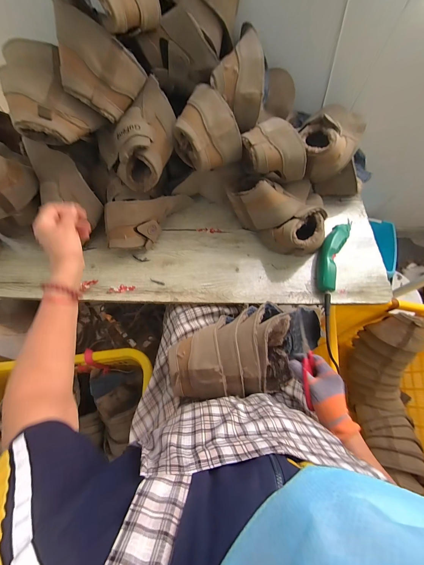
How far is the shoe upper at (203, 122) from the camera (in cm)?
47.5
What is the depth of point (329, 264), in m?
0.565
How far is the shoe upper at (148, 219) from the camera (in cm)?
56.0
